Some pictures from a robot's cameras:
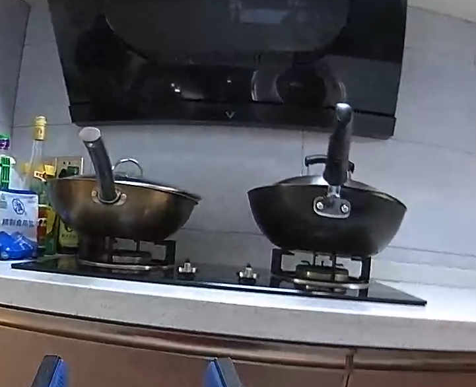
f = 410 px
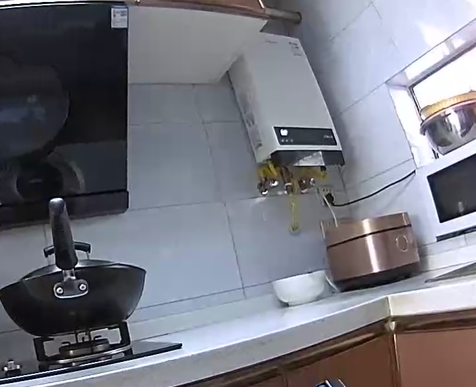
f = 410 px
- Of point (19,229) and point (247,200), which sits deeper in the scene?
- point (247,200)
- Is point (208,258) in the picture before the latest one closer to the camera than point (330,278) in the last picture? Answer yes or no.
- yes
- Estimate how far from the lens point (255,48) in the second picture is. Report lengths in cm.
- 148.6 centimetres
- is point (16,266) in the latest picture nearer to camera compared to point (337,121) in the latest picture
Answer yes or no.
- yes
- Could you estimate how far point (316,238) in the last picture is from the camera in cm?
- 152.8 centimetres
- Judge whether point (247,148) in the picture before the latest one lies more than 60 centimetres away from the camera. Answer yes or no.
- yes
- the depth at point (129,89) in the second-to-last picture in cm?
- 104.3 centimetres
